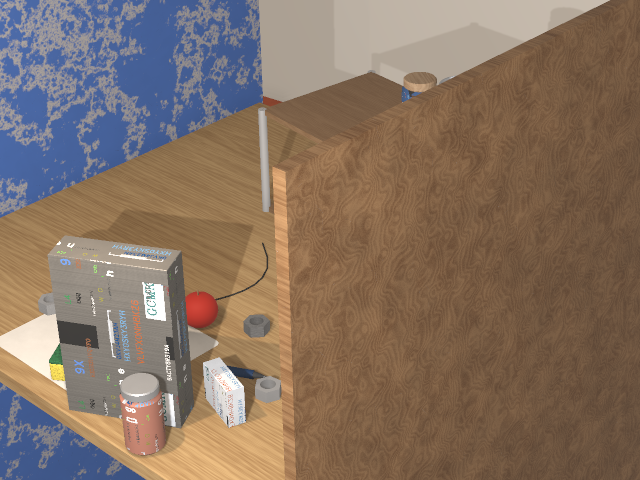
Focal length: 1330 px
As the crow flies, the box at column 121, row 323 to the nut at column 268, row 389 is 0.3 m.
